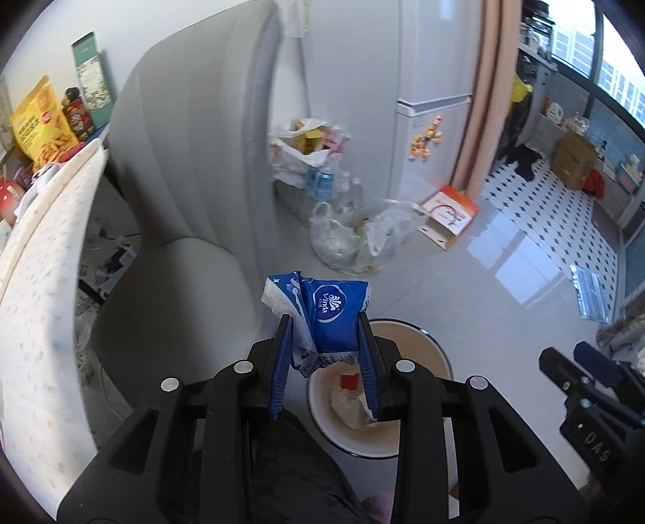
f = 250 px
(1) What is the distance between the camera and the white fridge at <431, 81>? In inches, please.
Solution: 21.3 inches.
(2) What's the distance from my viewpoint to the round cream waste bin at <427, 355>? In inches, please.
Solution: 15.6 inches.
(3) closer to camera: the spot at pixel <480, 301> or the grey chair at <182, 181>?
Solution: The grey chair at <182, 181>.
(4) At what distance from the camera does the spot at pixel <132, 286> appear? In inches, please.
Solution: 18.1 inches.
(5) With the spot at pixel <379, 134> as zero, what's the depth of the spot at pixel <489, 185>? In inches, please.
Solution: 19.3 inches.
(6) What's the 3D distance the round cream waste bin at <427, 355> to the grey chair at <182, 181>? In inches, please.
Solution: 22.6 inches.
(7) The spot at pixel <146, 80> or the spot at pixel <160, 185>: which one is nearer the camera?
Solution: The spot at pixel <146, 80>.
